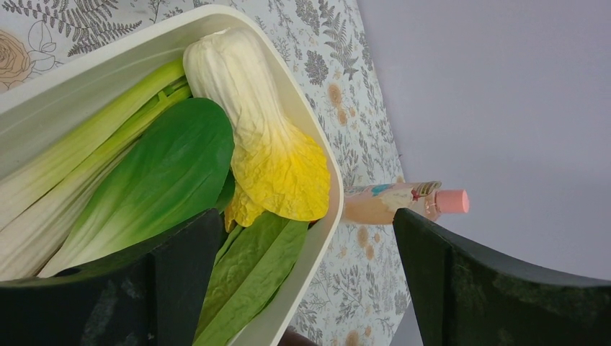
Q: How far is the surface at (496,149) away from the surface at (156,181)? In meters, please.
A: 0.615 meters.
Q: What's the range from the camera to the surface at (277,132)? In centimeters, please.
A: 30.5 centimeters.
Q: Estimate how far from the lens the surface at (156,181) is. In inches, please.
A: 8.7 inches.
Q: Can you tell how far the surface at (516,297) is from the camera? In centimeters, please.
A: 6.2 centimeters.
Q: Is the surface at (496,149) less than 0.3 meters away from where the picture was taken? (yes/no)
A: No.
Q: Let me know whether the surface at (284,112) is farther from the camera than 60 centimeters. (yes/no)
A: No.
